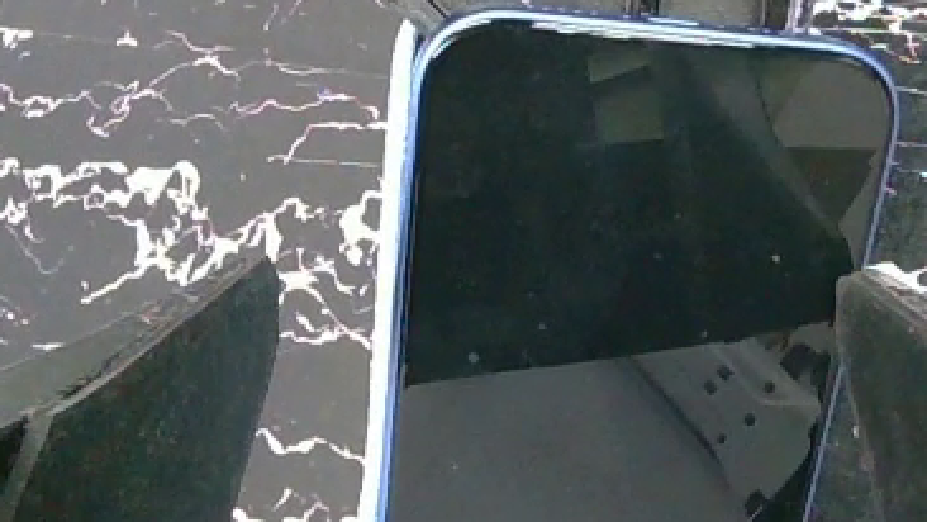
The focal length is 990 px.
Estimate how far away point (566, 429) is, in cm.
15.3
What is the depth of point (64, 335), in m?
0.479
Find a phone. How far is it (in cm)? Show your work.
Position in the image: (631, 201)
Edges: (373, 381), (828, 417)
Size in pixels = √((828 − 373)² + (417 − 381)²) = 456 px
True size ≈ 7.1 cm
Depth = focal length × true size / size in pixels = 990 × 7.1 / 456 = 15.4 cm
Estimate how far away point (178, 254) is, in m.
0.454
